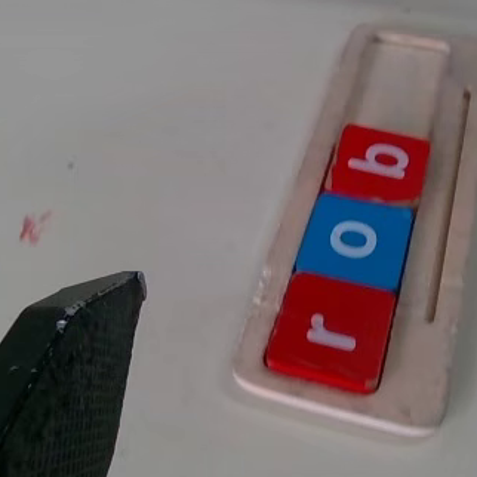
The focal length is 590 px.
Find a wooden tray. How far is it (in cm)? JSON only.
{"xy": [402, 83], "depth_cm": 22.7}
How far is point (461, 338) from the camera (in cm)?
17.1
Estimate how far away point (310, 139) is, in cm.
20.8
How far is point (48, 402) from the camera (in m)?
0.066
